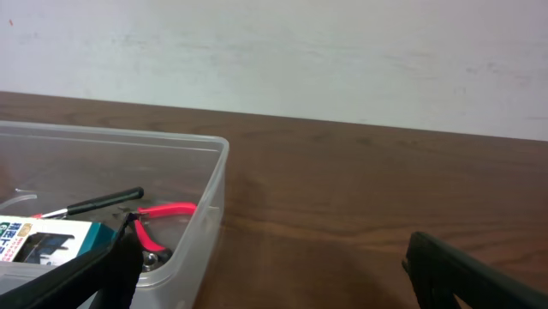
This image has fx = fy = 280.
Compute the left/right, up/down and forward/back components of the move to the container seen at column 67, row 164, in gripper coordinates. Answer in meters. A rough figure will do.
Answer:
Left by 0.26 metres, down by 0.09 metres and forward by 0.24 metres.
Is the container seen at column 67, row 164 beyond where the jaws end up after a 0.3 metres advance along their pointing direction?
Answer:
No.
